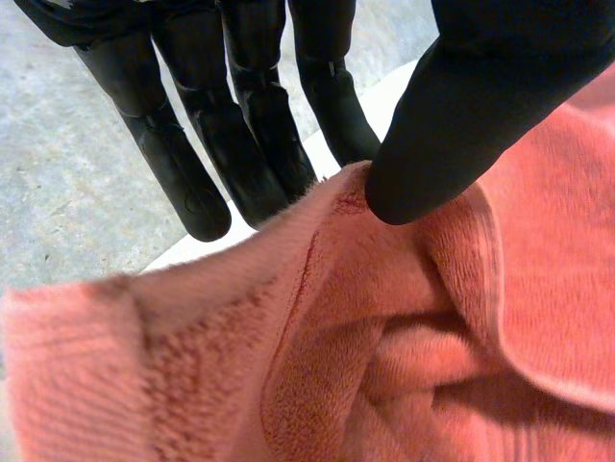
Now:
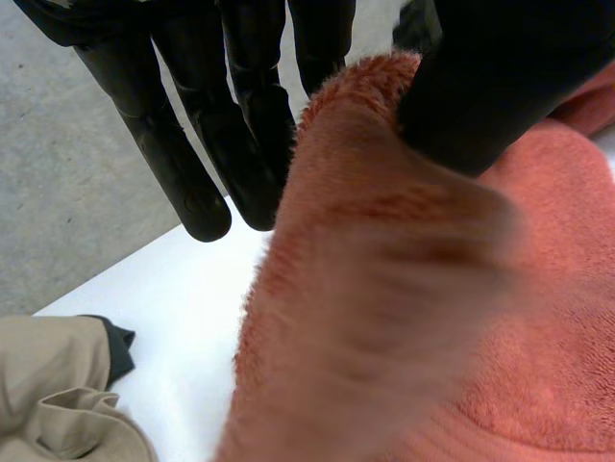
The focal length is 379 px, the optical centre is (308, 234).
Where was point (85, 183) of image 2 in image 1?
[60, 212]
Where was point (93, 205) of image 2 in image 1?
[73, 236]
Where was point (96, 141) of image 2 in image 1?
[68, 162]
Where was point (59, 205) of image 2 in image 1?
[32, 240]
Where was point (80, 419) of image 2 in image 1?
out of view
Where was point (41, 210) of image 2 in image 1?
[12, 248]
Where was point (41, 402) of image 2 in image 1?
out of view
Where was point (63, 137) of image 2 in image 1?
[30, 161]
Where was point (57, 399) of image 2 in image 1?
out of view
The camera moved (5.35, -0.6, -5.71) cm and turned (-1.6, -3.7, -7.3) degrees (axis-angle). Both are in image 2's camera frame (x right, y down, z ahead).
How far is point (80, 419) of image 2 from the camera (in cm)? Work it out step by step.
Match in image 1: out of view, so can't triangulate
Depth ~ 25.9 cm
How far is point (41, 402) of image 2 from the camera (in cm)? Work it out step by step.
Match in image 1: out of view, so can't triangulate
Depth ~ 26.1 cm
